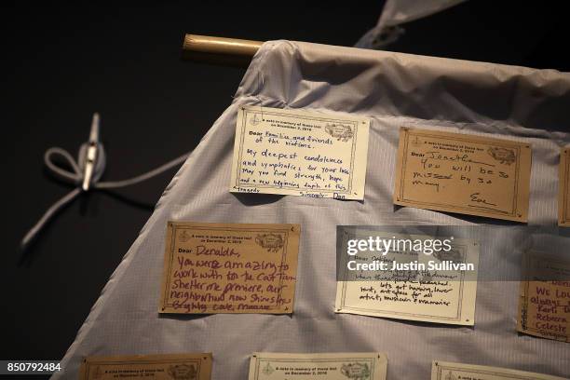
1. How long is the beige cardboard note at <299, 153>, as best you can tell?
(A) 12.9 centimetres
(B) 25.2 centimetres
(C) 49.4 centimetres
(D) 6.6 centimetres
(A)
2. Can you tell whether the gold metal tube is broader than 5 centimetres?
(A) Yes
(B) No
(B)
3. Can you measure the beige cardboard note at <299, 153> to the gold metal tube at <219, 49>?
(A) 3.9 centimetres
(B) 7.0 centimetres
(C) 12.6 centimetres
(C)
